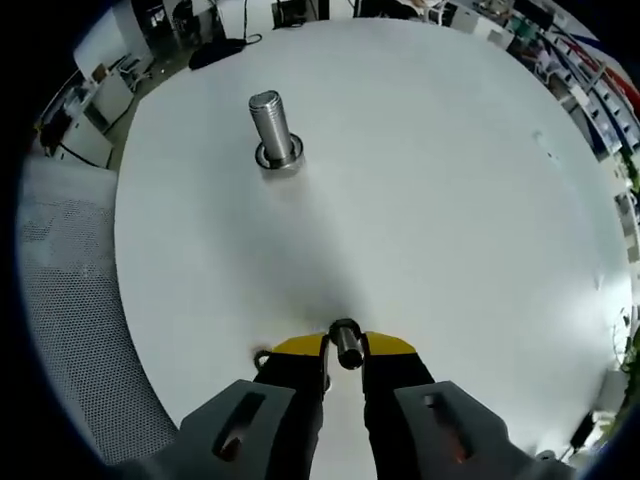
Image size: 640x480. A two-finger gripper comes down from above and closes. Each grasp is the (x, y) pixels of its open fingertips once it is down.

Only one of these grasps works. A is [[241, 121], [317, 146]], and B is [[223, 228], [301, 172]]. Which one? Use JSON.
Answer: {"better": "A", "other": "misses"}

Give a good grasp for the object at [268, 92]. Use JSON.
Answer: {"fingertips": [[233, 157], [313, 114]]}

